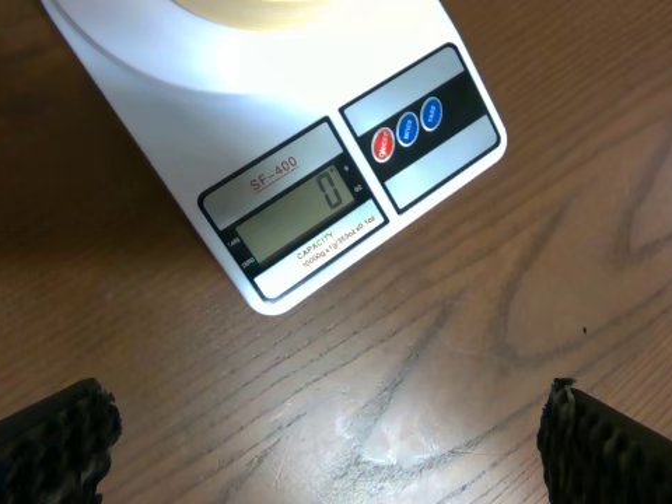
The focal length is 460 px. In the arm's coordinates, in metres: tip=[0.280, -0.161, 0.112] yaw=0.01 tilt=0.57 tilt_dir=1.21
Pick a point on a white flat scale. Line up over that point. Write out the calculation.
White flat scale: pixel (163, 98)
Where the gripper would land: (271, 342)
Offset right in the picture ≈ -0.048 m
Offset up in the picture ≈ 0.100 m
Picture right, in the arm's axes = (cos(yaw), sin(yaw)) = (cos(0.01), sin(0.01)) = (1.000, 0.010)
Picture up, in the arm's axes = (-sin(yaw), cos(yaw)) = (-0.010, 1.000)
Move = offset right × picture right + offset up × picture up = -0.048 × (1.000, 0.010) + 0.100 × (-0.010, 1.000) = (-0.049, 0.100) m
New position = tip + move = (0.280, -0.161) + (-0.049, 0.100) = (0.231, -0.061) m
Distance to move = √((-0.049)² + 0.100²) = 0.111 m
Lined up before moving (within 0.02 m)? 0.111 ≥ 0.02, so no
